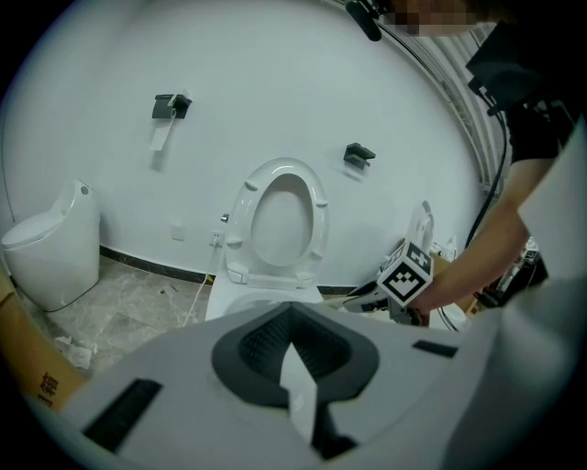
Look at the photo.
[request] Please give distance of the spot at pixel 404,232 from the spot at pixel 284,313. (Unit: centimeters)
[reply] 151.8 centimeters
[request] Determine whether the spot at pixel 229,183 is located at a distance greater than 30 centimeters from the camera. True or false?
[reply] true
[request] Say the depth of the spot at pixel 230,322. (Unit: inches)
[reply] 2.8 inches
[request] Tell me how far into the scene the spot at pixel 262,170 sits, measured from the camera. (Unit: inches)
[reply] 16.7 inches
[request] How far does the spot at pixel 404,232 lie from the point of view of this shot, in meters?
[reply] 1.139 meters
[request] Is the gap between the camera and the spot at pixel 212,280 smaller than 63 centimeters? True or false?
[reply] false
